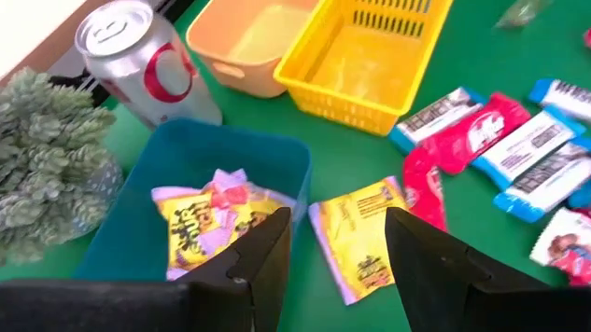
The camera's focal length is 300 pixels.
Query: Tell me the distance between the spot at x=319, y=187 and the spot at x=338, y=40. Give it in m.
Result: 0.173 m
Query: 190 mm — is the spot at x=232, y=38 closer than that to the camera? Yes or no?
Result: no
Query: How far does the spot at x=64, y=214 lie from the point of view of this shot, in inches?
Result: 8.0 in
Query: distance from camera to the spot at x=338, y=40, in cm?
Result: 33.0 cm
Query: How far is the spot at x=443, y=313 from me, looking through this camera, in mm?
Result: 66 mm
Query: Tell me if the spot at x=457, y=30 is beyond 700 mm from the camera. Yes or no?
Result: no
